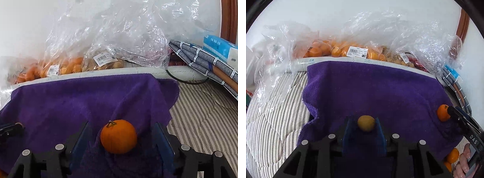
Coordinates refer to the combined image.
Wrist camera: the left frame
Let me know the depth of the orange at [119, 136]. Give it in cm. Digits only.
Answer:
12.7
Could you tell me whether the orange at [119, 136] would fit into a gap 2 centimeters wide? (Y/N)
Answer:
N
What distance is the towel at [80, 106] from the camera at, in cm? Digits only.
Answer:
20.8
